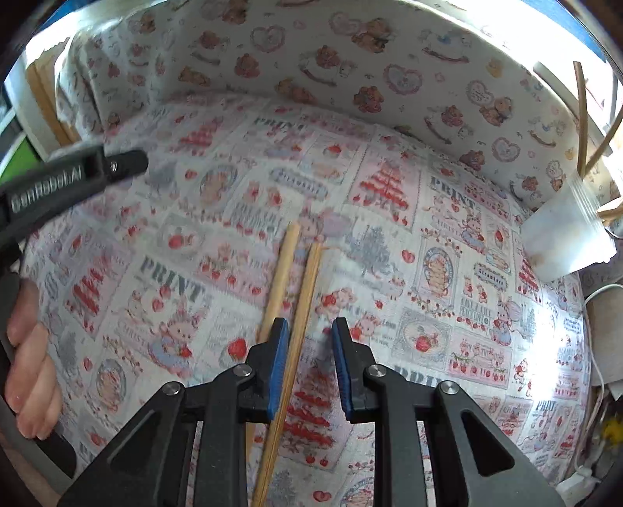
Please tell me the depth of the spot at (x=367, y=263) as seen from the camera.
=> 14.7 centimetres
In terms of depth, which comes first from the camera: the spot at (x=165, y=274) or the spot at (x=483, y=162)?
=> the spot at (x=165, y=274)
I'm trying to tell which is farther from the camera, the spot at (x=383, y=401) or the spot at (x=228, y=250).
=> the spot at (x=228, y=250)
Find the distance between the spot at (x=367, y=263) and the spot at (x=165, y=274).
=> 13.0 centimetres
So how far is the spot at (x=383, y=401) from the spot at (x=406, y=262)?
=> 10.7 centimetres
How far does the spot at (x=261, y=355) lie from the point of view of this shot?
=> 8.9 centimetres
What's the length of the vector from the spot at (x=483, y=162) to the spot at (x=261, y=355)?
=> 27.9 centimetres
